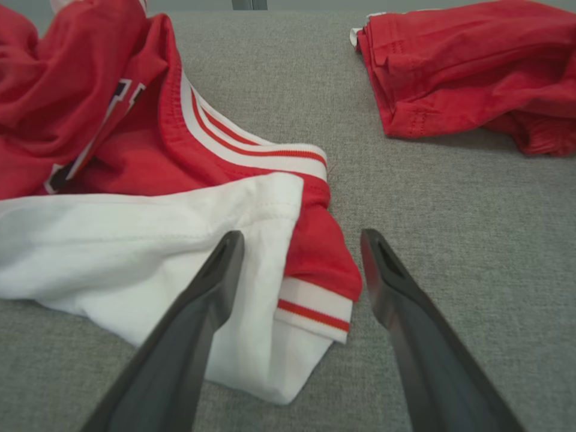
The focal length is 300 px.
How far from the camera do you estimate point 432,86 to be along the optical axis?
6.40 inches

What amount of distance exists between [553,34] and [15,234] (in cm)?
24.5

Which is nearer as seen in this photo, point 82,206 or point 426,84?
point 82,206

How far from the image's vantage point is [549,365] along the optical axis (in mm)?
109

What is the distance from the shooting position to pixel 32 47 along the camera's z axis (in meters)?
0.12

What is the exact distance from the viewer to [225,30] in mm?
265

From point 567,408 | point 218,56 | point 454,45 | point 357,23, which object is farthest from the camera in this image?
point 357,23

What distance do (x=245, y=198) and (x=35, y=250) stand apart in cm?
8.3

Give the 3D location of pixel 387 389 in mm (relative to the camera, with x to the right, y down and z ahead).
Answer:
(36, 63, 107)

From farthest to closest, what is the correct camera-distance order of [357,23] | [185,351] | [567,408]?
[357,23], [567,408], [185,351]

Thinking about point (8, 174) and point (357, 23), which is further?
point (357, 23)

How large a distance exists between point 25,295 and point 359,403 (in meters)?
0.13

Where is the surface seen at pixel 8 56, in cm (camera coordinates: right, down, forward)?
(-10.0, -5.8, 10.1)

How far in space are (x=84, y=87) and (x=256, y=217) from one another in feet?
0.27

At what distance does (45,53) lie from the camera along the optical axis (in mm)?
114

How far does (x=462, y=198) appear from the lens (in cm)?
14.8

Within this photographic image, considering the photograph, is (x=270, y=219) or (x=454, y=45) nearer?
(x=270, y=219)

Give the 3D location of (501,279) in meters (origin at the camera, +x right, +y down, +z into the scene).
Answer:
(0.093, 0.028, 0.126)

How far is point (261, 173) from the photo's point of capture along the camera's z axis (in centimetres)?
13.0

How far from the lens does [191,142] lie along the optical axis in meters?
0.14

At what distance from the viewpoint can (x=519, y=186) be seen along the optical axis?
0.499 ft

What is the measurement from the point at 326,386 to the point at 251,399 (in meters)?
0.03

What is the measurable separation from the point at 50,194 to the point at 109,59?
0.06 meters
